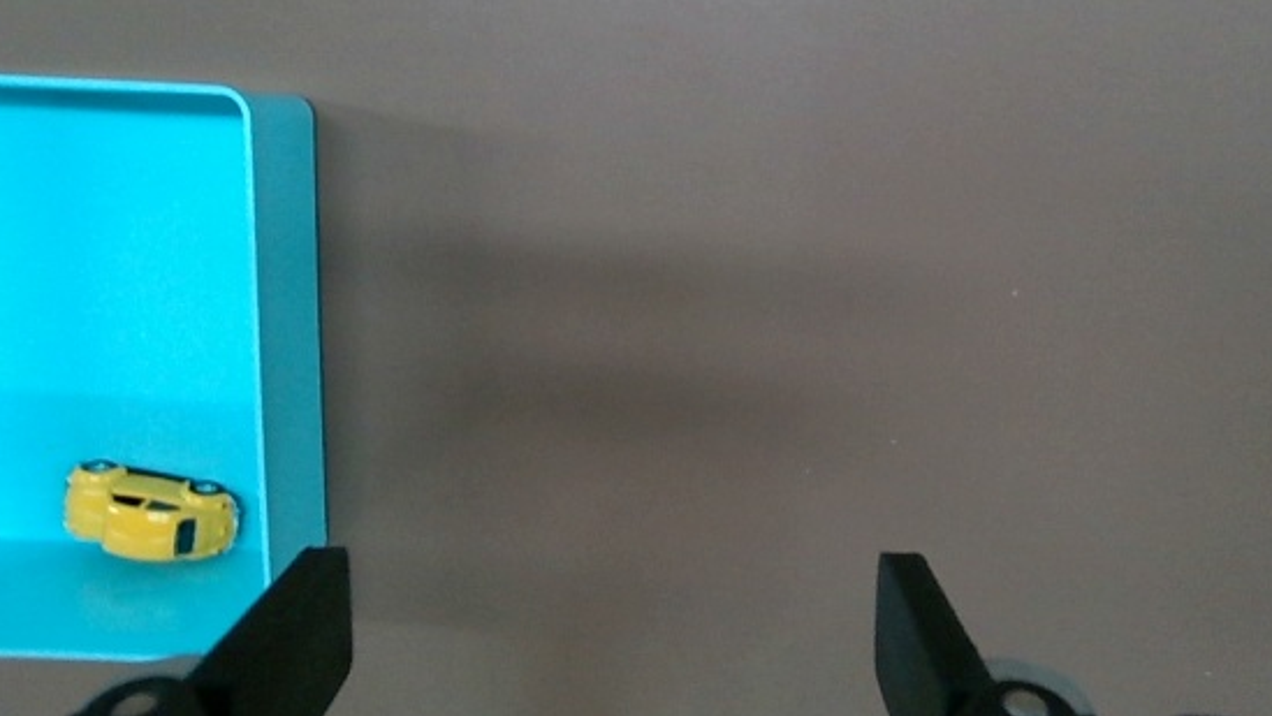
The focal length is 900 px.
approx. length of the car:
10.2cm
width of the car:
5.0cm
